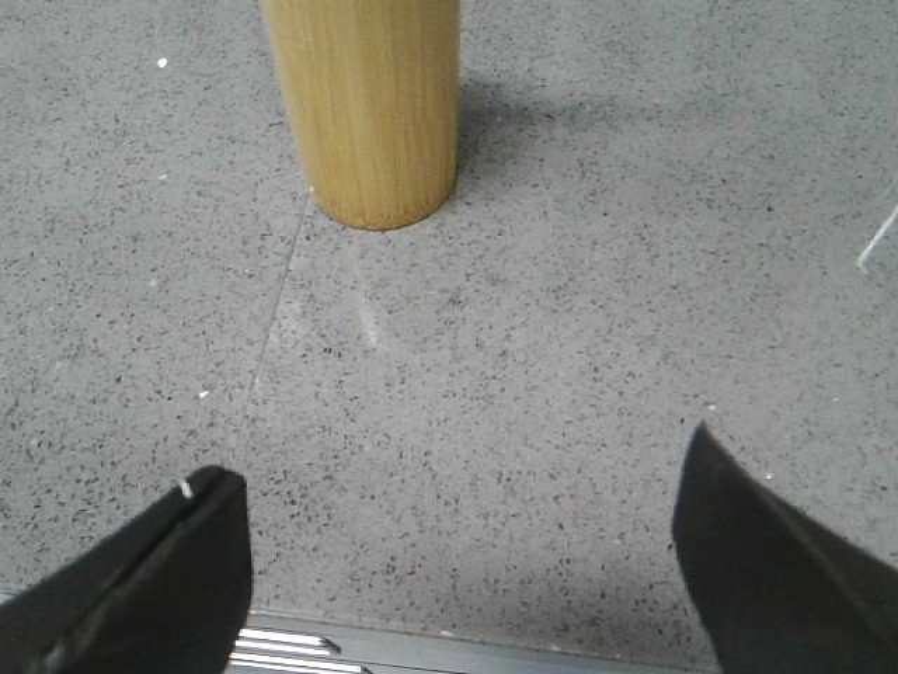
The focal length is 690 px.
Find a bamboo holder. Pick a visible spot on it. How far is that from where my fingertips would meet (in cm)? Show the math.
Where the fingertips would meet: pixel (462, 510), depth ≈ 11.7 cm
Bamboo holder: pixel (366, 66), depth ≈ 26.4 cm
Ahead = object depth - fingertip depth = 26.4 - 11.7 = 14.7 cm
Right of the fingertips ≈ -3.2 cm
Down from the fingertips ≈ -12.8 cm
Distance = √(ahead² + right² + down²) = √(14.7² + (-3.2)² + (-12.8)²) = 19.8 cm
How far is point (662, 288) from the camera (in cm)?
33.0
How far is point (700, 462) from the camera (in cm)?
10.8
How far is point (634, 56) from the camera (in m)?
0.42
